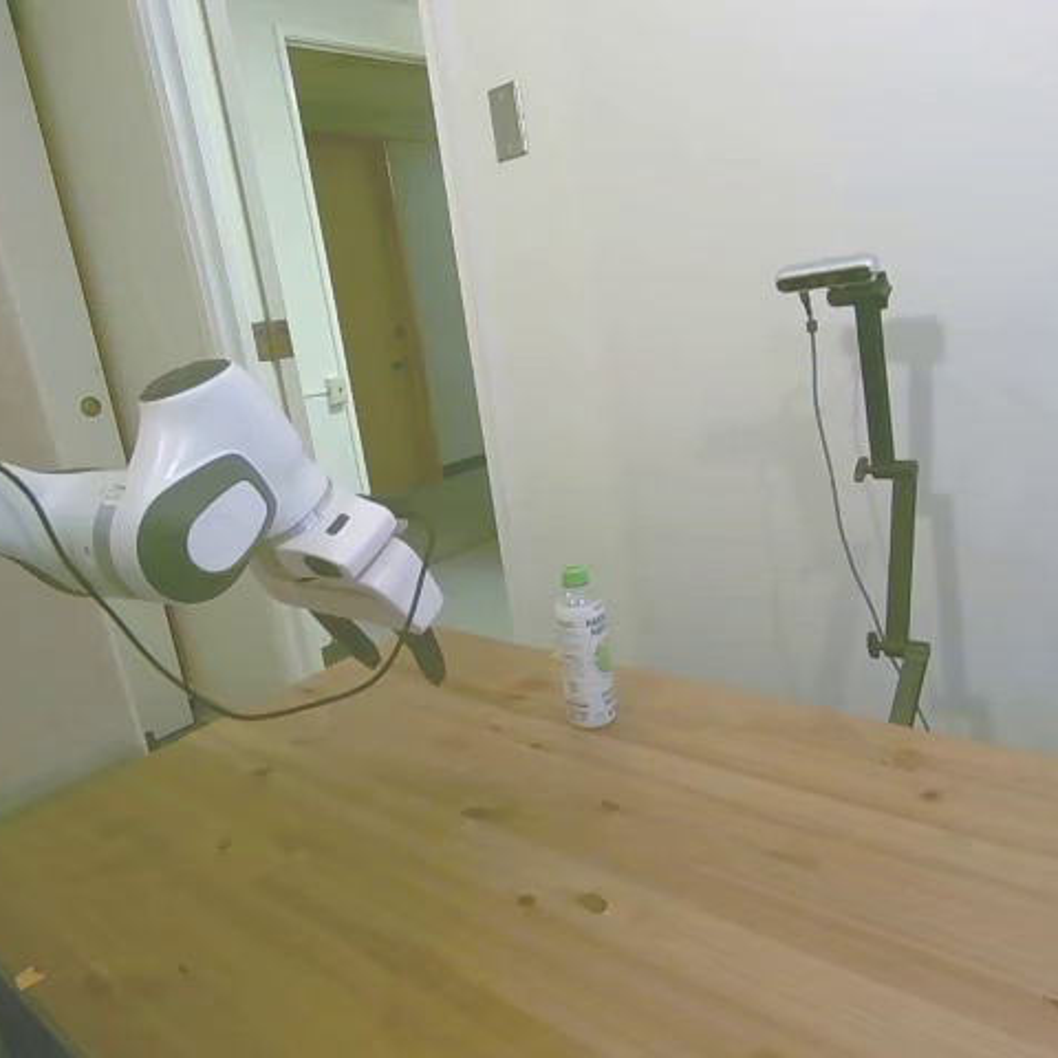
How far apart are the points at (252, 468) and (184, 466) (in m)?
0.047
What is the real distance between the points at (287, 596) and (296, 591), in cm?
2.3
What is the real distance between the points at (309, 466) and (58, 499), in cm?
17.8
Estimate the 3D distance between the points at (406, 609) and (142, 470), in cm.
21.9
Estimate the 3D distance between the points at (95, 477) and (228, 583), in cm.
13.5
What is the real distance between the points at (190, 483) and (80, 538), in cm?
9.2
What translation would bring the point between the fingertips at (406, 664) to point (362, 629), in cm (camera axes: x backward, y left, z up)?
-0.5, 4.3, 3.3
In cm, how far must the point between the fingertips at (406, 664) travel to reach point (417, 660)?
5.8
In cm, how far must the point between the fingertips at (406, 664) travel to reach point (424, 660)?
6.4
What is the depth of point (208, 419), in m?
0.611
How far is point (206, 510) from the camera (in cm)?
58.9
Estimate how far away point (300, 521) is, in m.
0.678
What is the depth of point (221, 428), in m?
0.617
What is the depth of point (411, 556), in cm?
70.2
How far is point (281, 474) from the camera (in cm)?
65.7
